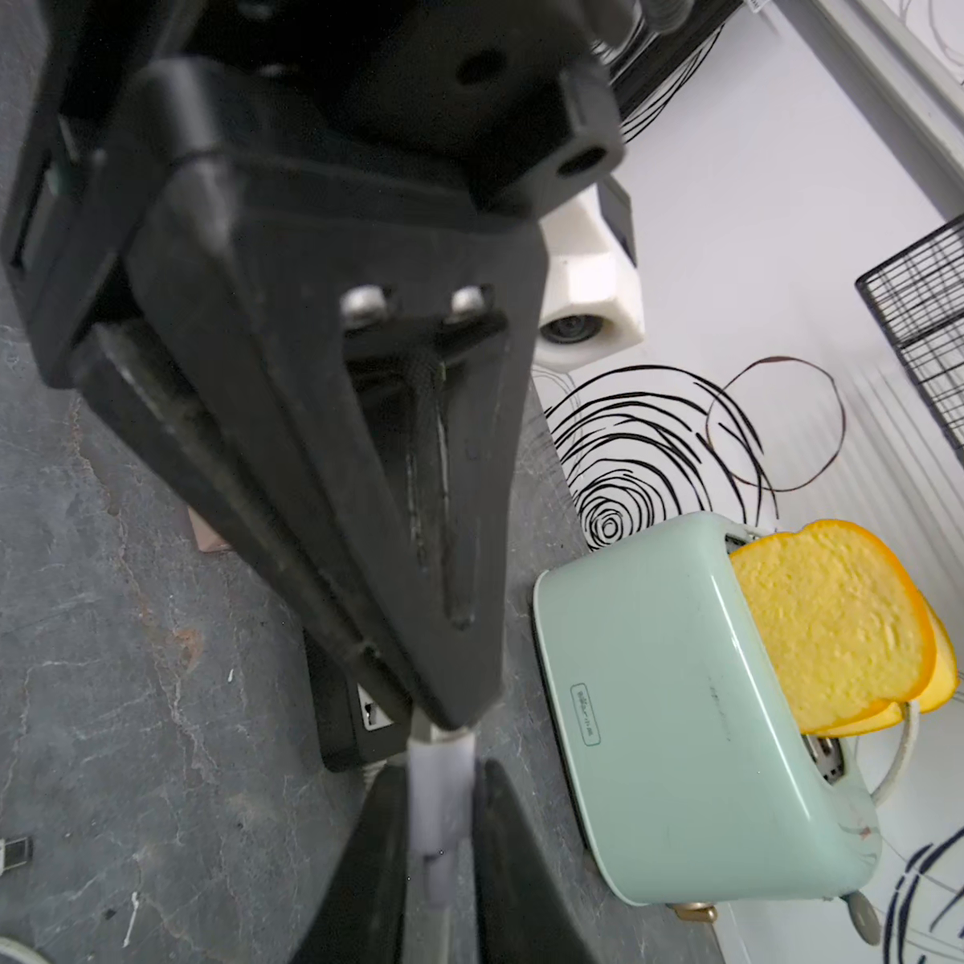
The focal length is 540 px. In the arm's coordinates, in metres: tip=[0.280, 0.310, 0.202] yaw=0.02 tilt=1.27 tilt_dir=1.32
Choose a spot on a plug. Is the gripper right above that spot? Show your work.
Plug: pixel (440, 826)
Going straight down, the gripper lands at: (111, 881)
Offset right in the picture ≈ -0.004 m
Offset up in the picture ≈ -0.006 m, after correcting for the viewing angle (in raw pixels, the point is above the landing spot)
Picture right, in the arm's axes = (cos(yaw), sin(yaw)) = (cos(0.02), sin(0.02)) = (1.000, 0.020)
Picture up, in the arm's axes = (-sin(yaw), cos(yaw)) = (-0.020, 1.000)
Move = offset right × picture right + offset up × picture up = -0.004 × (1.000, 0.020) + (-0.006) × (-0.020, 1.000) = (-0.004, -0.006) m
New position = tip + move = (0.280, 0.310) + (-0.004, -0.006) = (0.276, 0.304) m
Length of the move = √((-0.004)² + (-0.006)²) = 0.007 m
Lined up (within 0.02 m)? 0.007 < 0.02, so yes
